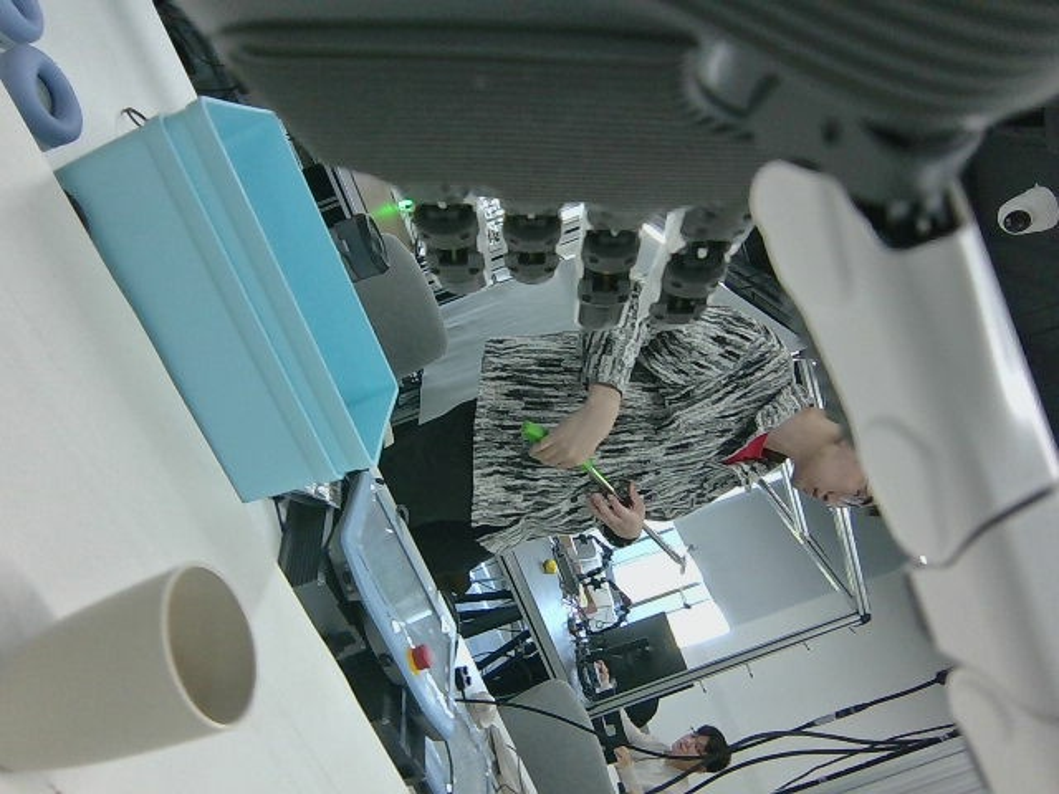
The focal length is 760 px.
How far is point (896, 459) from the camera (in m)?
0.081
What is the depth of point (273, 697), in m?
0.607
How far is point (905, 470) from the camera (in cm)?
8.1
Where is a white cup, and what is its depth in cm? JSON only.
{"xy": [149, 669], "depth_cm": 31.8}
